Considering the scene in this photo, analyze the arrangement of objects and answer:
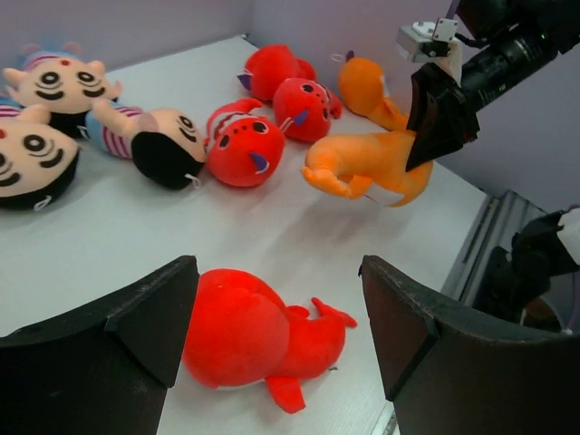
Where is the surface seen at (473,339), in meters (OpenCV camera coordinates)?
(0.032, 0.021, 0.062)

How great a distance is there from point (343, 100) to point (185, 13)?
380 mm

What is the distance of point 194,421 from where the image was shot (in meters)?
0.347

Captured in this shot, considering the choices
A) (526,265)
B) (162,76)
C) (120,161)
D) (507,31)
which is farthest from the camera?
(162,76)

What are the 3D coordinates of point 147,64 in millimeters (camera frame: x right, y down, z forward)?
(-289, -313, 698)

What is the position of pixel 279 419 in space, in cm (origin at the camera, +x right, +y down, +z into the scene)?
(-1.4, 20.6, 37.0)

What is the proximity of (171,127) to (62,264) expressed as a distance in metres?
0.207

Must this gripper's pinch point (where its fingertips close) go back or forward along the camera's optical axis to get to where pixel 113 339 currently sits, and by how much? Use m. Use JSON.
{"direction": "back", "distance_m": 0.068}

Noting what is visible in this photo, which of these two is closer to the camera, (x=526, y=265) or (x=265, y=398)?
(x=265, y=398)

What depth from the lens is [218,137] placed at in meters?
0.507

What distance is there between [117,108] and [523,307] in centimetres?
65.5

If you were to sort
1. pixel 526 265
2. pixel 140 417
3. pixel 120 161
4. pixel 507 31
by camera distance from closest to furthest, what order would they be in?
pixel 140 417, pixel 507 31, pixel 526 265, pixel 120 161

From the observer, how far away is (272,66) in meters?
0.663

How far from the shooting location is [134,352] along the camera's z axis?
0.301 feet

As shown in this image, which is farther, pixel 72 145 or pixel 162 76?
pixel 162 76

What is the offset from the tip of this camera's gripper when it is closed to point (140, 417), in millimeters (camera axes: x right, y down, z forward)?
(-35, 37, -54)

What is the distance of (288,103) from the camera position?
1.983 ft

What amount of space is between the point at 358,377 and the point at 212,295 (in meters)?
0.213

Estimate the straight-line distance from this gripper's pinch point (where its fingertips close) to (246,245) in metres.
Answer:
0.352

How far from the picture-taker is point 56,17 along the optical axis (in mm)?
538

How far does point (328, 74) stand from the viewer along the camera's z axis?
85.9 cm

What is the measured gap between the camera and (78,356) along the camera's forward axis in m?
0.068

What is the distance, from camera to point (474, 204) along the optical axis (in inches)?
27.78

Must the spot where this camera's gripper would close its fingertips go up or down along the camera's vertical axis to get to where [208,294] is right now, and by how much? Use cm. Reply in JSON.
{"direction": "down", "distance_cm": 5.0}

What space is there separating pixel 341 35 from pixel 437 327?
2.773 feet

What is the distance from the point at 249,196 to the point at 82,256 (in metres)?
0.241

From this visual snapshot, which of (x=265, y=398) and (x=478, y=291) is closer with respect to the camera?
(x=265, y=398)
